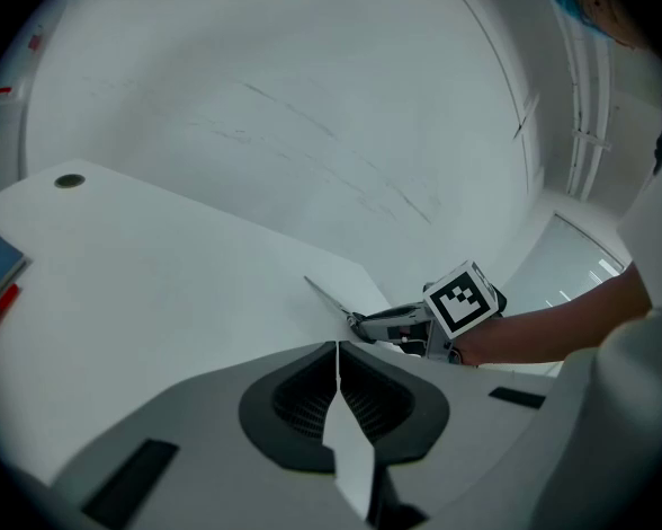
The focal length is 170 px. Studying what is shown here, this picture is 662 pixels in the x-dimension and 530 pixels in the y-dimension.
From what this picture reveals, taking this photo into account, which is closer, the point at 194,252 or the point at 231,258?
the point at 194,252

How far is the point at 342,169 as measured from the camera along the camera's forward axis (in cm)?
56.4

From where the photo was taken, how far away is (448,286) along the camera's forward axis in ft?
0.557

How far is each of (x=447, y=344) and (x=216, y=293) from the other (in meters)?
0.298

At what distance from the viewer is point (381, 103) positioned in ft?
1.441

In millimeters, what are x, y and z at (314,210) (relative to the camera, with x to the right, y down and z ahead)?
(-63, -209, 629)

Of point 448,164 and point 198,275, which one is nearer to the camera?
point 198,275

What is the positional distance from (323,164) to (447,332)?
0.587 m

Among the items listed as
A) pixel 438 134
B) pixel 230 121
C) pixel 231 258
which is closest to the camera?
pixel 231 258

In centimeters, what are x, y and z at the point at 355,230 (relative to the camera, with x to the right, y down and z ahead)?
(10.7, -15.3, 73.9)

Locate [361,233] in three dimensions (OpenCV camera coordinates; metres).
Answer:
(0.142, -0.142, 0.761)

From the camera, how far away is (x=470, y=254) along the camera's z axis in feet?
3.989

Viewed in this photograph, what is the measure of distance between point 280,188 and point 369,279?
0.430 meters

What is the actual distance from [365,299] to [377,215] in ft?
1.482

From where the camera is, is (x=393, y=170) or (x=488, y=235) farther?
(x=488, y=235)

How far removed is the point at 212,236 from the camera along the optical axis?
27.3 centimetres

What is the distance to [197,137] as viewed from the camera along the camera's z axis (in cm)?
36.1

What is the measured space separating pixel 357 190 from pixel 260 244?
453 millimetres

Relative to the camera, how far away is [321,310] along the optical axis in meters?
0.295

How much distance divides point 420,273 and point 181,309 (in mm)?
1237

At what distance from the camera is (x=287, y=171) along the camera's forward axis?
51.7 cm

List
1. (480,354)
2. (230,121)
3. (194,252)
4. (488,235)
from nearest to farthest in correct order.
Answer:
(480,354) → (194,252) → (230,121) → (488,235)

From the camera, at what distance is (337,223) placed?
69.1 cm
